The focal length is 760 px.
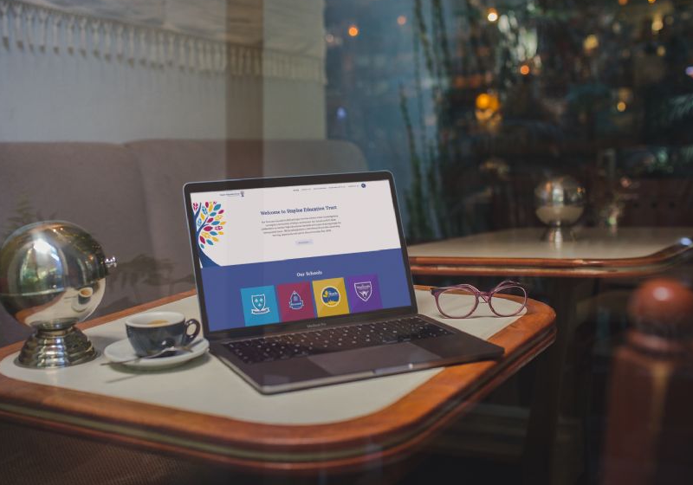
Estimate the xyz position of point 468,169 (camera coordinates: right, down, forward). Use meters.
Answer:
(0.54, -0.33, 3.38)

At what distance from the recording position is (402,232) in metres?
1.08

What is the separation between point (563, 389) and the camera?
168cm

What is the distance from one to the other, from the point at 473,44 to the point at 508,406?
2.37 m

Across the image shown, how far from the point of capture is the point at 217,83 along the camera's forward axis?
87.6 inches

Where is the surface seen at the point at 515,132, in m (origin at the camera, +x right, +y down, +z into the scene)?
(0.79, -0.51, 3.53)

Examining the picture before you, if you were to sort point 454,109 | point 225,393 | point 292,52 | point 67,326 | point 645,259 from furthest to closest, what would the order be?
1. point 454,109
2. point 292,52
3. point 645,259
4. point 67,326
5. point 225,393

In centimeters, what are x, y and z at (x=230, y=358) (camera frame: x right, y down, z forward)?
(-13, 13, 82)

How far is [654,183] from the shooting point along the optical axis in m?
2.75

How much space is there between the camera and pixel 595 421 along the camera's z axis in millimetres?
514

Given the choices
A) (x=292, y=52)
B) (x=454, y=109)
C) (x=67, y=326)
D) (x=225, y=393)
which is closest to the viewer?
(x=225, y=393)

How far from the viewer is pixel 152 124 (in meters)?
1.98

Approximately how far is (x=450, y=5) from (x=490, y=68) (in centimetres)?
35

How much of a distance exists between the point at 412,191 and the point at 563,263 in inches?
59.0

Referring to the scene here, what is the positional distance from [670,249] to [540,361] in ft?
1.41

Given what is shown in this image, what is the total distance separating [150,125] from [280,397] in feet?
4.67

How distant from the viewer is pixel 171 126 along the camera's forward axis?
2.03m

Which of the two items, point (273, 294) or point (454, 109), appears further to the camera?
point (454, 109)

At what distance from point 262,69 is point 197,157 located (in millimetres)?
571

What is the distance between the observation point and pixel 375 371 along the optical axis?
0.75 m

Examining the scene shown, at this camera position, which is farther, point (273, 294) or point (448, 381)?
point (273, 294)

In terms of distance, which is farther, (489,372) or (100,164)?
(100,164)

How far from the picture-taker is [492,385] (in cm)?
81
